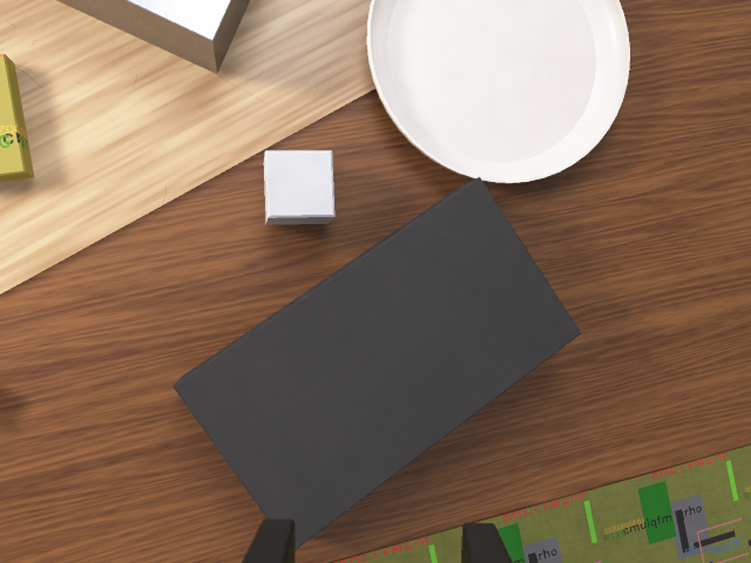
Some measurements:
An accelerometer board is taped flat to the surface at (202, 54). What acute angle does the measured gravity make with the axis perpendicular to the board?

90°.

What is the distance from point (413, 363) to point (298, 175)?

11 cm.

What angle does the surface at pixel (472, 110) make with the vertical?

90°.

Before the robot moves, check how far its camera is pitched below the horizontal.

79°.

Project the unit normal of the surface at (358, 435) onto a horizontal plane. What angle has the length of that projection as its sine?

0°.

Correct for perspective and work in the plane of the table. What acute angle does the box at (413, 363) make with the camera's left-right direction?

35°.

